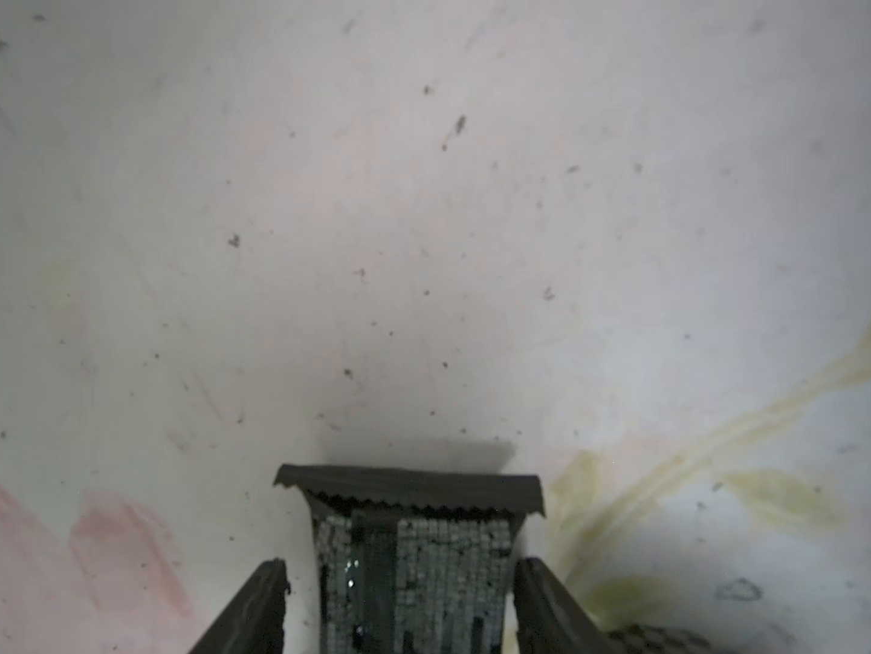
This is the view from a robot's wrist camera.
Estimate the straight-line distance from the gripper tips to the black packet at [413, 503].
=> The gap is 0.027 m.
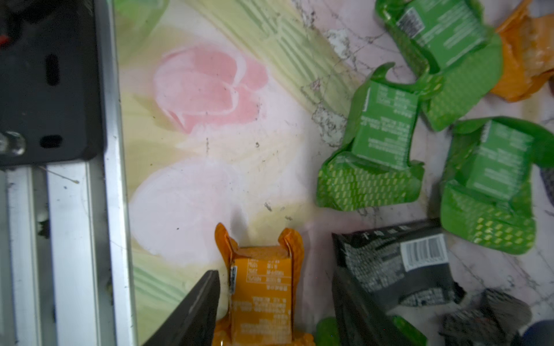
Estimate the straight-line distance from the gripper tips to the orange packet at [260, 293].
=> The gap is 0.011 m.
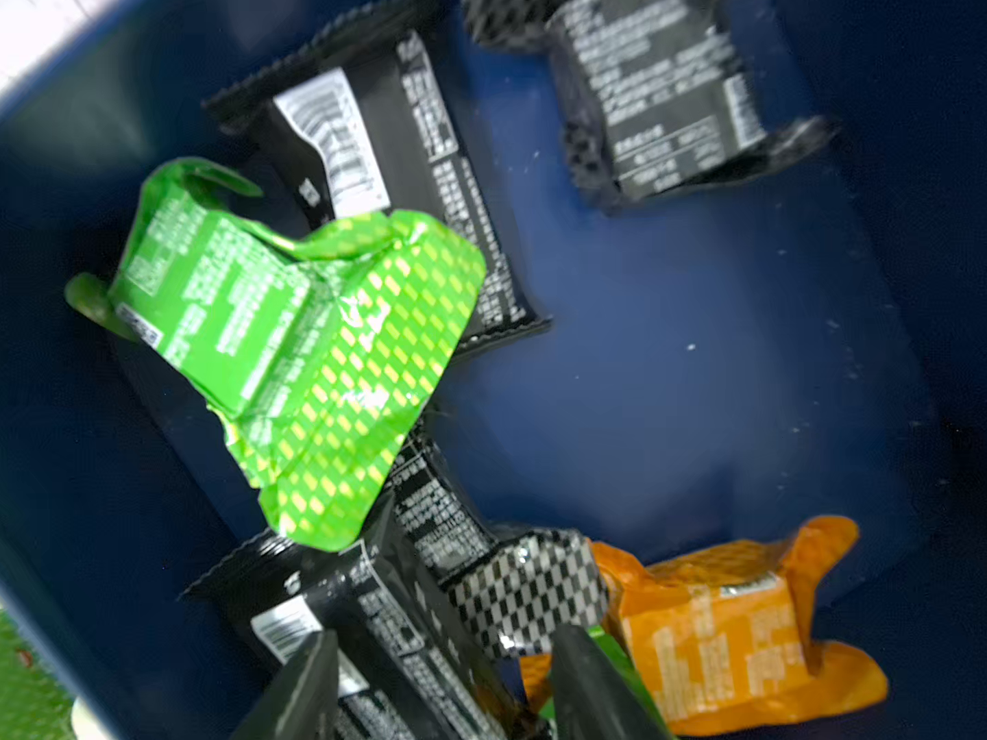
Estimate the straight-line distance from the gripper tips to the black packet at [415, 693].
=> The gap is 0.015 m.
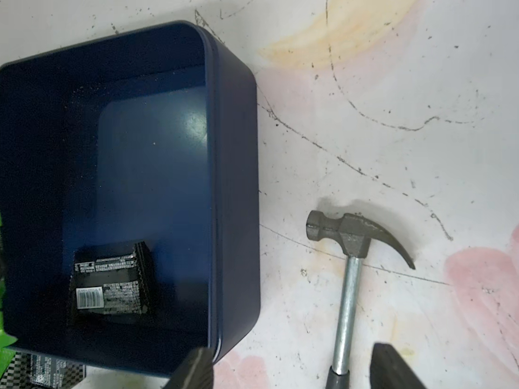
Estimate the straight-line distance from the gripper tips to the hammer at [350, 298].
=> The gap is 0.100 m.
